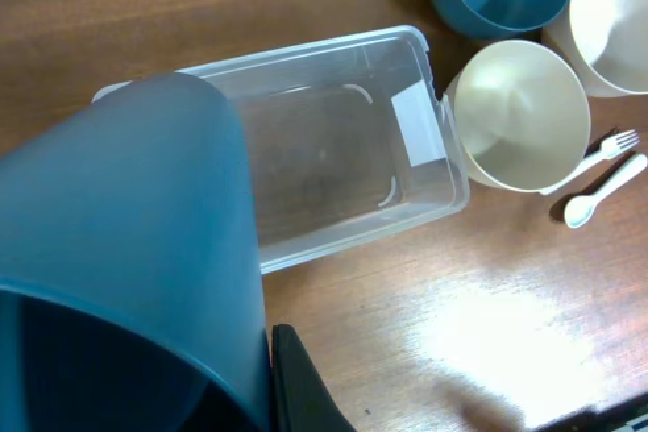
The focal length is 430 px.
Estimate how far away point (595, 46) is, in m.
0.563
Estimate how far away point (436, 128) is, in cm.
41.8
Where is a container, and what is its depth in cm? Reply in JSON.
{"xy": [361, 175], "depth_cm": 49.0}
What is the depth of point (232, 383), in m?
0.062
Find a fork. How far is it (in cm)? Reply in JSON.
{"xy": [624, 141], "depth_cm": 55.3}
